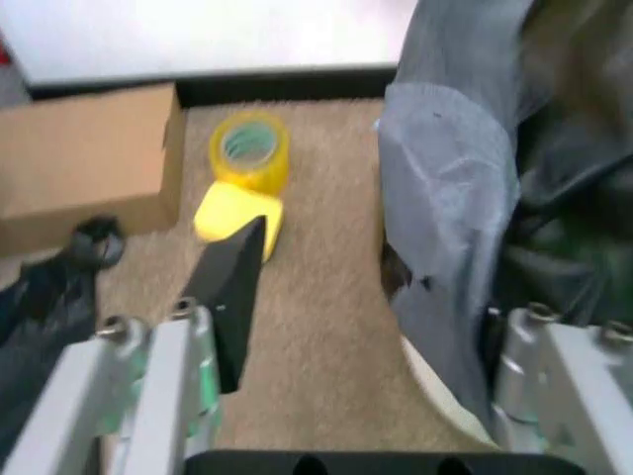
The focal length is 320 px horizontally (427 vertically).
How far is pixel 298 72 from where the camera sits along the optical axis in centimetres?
57.1

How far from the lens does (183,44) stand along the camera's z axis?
0.528 m

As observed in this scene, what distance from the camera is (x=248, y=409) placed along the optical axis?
335 mm

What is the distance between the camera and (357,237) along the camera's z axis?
44.2 centimetres

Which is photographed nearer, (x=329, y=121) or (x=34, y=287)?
(x=34, y=287)

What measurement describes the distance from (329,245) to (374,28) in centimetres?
29.6

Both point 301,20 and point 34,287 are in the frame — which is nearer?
point 34,287

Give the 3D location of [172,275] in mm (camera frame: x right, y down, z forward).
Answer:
(-179, 35, 403)

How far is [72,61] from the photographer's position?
53.3 cm

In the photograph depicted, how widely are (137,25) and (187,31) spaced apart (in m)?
0.076

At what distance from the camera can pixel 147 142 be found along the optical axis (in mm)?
443

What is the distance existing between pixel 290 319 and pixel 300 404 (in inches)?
2.96

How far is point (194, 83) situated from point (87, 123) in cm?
17.5

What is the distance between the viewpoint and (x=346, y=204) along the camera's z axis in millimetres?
473

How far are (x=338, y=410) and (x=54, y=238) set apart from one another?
399mm

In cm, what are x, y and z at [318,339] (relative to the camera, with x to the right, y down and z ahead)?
(0.4, 8.7, 37.1)

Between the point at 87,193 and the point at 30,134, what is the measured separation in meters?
0.138

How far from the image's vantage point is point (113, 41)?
51.6 centimetres

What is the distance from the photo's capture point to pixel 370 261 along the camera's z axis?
1.391 feet

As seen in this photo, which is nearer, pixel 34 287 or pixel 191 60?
pixel 34 287

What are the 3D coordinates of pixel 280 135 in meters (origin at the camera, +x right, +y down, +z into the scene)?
(-0.052, -0.117, 0.485)
